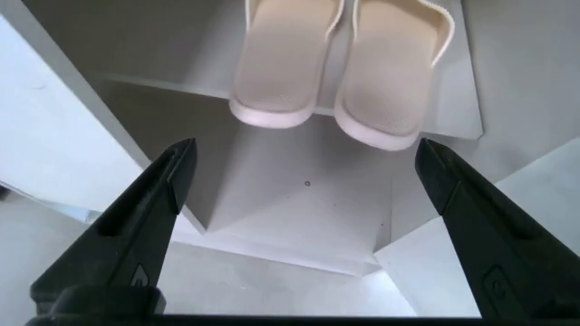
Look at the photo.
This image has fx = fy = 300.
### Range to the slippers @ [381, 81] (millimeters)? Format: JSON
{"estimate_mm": 240}

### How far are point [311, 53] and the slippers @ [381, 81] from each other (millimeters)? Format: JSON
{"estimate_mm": 64}

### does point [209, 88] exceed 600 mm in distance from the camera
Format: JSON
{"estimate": false}

